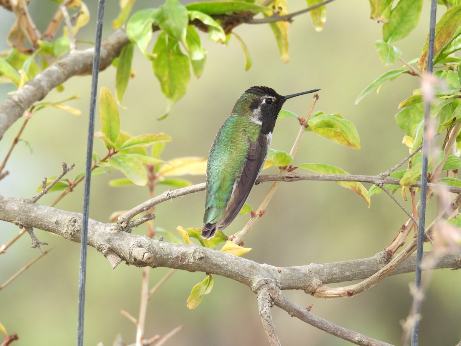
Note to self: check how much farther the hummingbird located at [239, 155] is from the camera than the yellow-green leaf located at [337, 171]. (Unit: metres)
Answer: 0.063 meters
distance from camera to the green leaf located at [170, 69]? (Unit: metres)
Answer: 0.360 meters
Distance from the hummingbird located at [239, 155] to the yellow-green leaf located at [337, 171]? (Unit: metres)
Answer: 0.075 meters
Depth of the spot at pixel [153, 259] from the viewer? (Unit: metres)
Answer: 0.248 meters
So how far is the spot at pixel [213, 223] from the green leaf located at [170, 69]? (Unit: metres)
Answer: 0.097 meters
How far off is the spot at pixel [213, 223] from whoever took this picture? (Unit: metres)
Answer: 0.310 meters
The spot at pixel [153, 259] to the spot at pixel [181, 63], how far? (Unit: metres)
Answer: 0.144 meters
